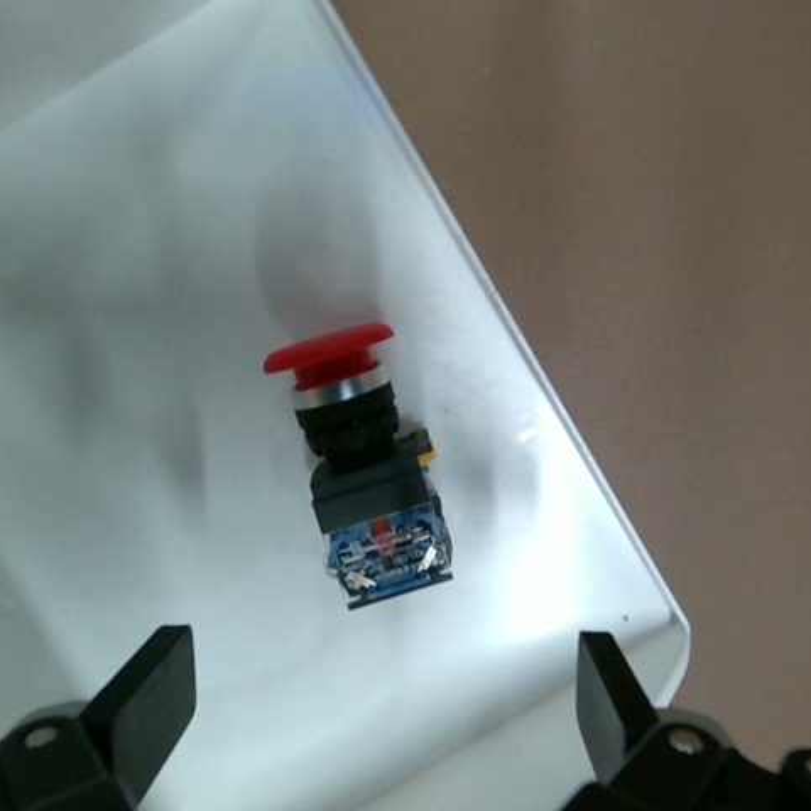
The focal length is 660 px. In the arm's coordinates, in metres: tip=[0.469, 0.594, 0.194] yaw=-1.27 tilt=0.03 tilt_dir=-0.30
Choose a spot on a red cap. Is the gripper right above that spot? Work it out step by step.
Red cap: at (338, 355)
Spot straight below the gripper: (395, 609)
Error right in the image ≈ -0.014 m
Error up in the image ≈ 0.072 m
Image right, in the arm's axes = (cos(yaw), sin(yaw)) = (cos(-1.27), sin(-1.27)) = (0.296, -0.955)
Image up, in the arm's axes = (-sin(yaw), cos(yaw)) = (0.955, 0.296)
Move = error right * image right + error up * image up = -0.014 * (0.296, -0.955) + 0.072 * (0.955, 0.296) = (0.065, 0.035) m
Target = tip + move = (0.469, 0.594) + (0.065, 0.035) = (0.534, 0.629) m
Length of the move = sqrt(0.065^2 + 0.035^2) = 0.074 m
Lined up (within 0.02 m)? 0.074 >= 0.02, so no
